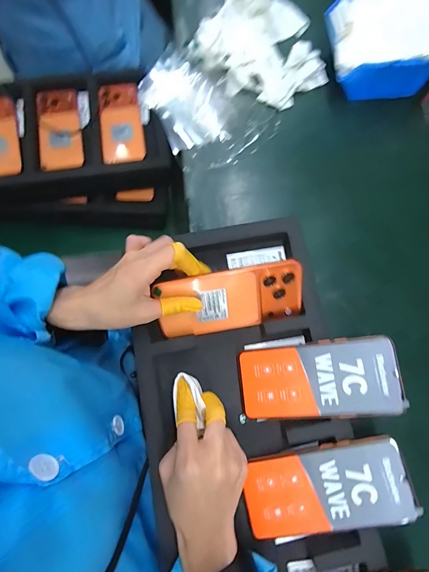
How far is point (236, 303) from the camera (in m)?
0.34
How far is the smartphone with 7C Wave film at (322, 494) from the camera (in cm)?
30.8
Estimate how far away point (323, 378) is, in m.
0.32
